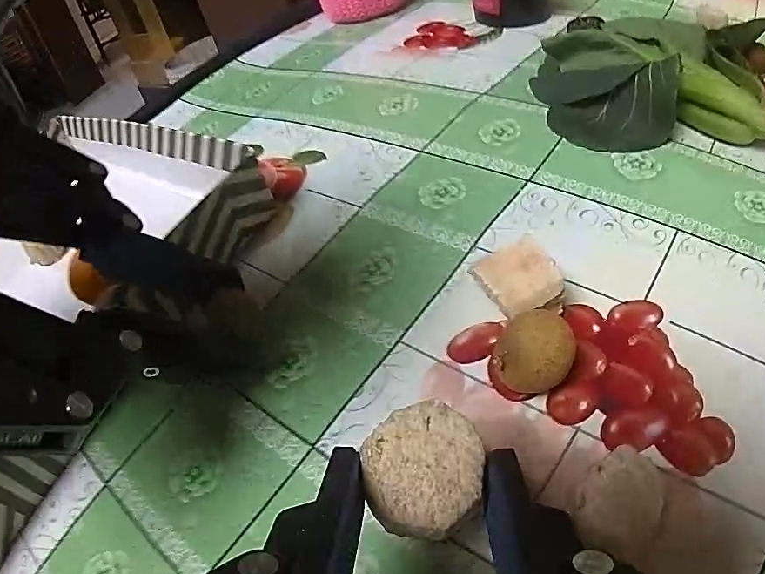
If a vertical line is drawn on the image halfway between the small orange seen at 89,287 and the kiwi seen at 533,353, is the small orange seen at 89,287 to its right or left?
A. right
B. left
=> B.
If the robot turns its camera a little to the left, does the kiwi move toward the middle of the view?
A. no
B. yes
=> A.
